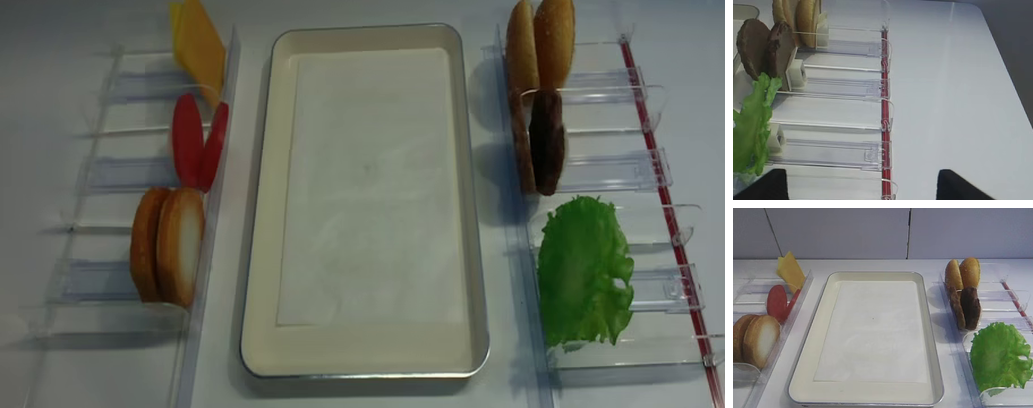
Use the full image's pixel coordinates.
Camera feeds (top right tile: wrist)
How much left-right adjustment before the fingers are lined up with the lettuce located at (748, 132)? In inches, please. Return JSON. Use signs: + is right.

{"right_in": -4.3}

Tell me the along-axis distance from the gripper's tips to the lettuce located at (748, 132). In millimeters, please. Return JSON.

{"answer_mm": 135}

